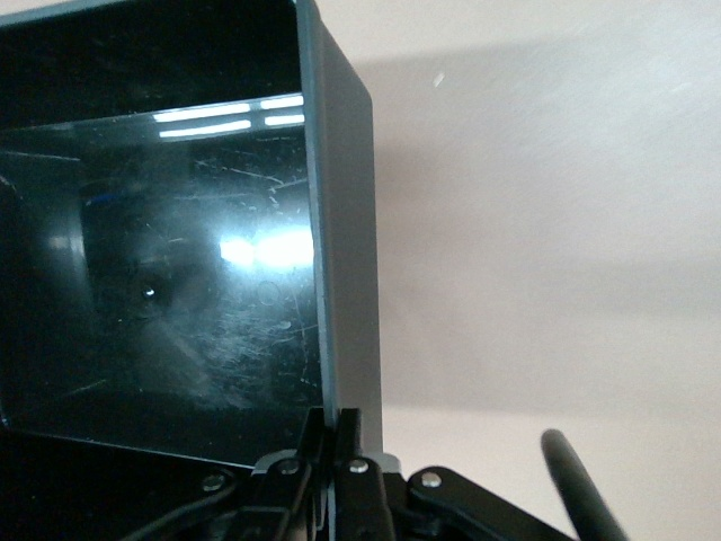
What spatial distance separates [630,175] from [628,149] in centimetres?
1.6

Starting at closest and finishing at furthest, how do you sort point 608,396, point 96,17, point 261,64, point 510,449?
point 96,17
point 261,64
point 608,396
point 510,449

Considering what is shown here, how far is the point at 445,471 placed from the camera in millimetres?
111

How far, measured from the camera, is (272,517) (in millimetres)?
89

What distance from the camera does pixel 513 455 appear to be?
0.356m

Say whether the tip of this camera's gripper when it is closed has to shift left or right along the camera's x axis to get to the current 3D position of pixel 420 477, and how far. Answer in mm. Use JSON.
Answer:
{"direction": "right", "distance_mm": 25}

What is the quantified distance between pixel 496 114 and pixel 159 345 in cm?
26.7

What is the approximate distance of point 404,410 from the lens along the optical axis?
364mm

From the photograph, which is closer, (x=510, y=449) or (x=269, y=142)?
(x=269, y=142)

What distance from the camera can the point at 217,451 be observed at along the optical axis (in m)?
0.267

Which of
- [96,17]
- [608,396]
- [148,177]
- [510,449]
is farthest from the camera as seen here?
[510,449]

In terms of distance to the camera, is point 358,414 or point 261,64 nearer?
point 358,414

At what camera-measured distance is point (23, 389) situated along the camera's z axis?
0.318m

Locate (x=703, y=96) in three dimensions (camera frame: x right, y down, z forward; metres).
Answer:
(0.200, -0.103, 0.254)

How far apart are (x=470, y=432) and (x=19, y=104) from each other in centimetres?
37.1

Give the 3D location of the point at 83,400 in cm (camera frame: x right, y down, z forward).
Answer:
(-20.0, 9.2, 30.9)

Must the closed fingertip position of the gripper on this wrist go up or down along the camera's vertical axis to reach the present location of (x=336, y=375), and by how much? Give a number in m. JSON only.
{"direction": "up", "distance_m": 0.025}

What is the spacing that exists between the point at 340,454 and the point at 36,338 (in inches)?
11.32

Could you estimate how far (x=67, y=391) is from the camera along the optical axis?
31.3 centimetres

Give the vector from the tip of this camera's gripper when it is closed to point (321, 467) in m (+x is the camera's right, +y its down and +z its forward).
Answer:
(-0.002, -0.001, -0.033)

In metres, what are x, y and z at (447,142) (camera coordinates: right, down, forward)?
(0.057, -0.087, 0.293)

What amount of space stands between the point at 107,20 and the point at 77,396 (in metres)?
0.271

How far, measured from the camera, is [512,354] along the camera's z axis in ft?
1.080

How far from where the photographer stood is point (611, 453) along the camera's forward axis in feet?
1.101

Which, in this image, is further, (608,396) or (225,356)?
(608,396)

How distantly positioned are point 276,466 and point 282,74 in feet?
0.528

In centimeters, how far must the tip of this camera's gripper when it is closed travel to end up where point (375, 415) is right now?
4.9
